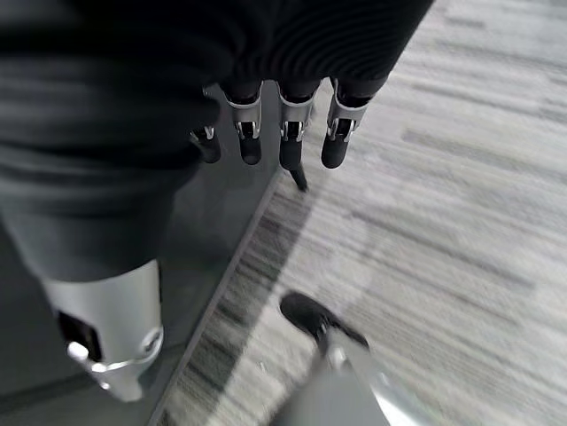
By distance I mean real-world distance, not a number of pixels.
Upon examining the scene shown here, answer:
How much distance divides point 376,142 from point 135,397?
2.123ft

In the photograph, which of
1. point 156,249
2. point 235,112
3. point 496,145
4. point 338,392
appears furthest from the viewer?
point 496,145

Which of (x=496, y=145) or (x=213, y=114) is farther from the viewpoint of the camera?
(x=496, y=145)

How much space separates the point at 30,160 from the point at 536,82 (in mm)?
822

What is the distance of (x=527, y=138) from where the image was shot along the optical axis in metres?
0.539

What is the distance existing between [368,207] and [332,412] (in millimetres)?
464

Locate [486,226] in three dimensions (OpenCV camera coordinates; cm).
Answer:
(39.9, 0.1, 51.8)

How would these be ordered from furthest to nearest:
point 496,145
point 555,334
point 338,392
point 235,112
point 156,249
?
point 496,145 > point 555,334 > point 338,392 > point 235,112 > point 156,249

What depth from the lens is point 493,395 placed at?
452mm

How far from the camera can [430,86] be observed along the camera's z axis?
62.3 cm

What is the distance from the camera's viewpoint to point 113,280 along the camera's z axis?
0.206ft

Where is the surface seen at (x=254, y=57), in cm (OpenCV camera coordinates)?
(-0.4, -4.3, 7.1)

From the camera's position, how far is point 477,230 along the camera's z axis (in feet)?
1.711

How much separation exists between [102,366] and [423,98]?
0.739 m

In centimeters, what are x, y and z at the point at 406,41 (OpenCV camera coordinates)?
(3.7, -5.0, 7.6)

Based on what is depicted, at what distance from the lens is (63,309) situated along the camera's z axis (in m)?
0.063

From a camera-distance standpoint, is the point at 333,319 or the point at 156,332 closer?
the point at 156,332

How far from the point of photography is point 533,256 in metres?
0.486

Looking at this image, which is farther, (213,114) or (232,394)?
(232,394)

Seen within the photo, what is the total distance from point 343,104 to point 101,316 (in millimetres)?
120

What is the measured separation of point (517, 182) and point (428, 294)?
0.269 metres

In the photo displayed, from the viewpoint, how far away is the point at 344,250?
0.576m

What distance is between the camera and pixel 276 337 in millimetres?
570
